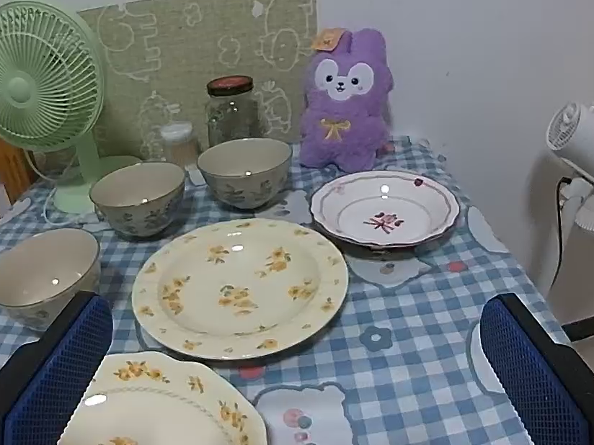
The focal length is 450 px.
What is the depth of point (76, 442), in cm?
26.3
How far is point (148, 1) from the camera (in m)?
0.67
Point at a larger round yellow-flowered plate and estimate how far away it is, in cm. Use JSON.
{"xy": [233, 291], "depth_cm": 43.7}
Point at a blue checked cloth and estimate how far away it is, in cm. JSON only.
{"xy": [441, 443], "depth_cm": 26.3}
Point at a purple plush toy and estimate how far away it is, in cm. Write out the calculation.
Position in the image: (349, 79)
Opposite edges: (306, 95), (386, 103)
Apparent size = √((386 − 306)² + (103 − 95)²) = 80 px
Real size ≈ 12.2 cm
Depth = focal length × real size / apparent size = 450 × 12.2 / 80 = 68.6 cm
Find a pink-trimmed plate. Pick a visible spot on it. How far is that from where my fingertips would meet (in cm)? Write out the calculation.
Where the fingertips would meet: pixel (299, 292), depth ≈ 12.9 cm
Pink-trimmed plate: pixel (385, 209), depth ≈ 55.5 cm
Ahead = object depth − fingertip depth = 55.5 − 12.9 = 42.6 cm
Right of the fingertips ≈ 11.2 cm
Down from the fingertips ≈ 1.3 cm
Distance = √(ahead² + right² + down²) = √(42.6² + 11.2² + 1.3²) = 44.1 cm
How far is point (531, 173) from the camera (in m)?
0.84
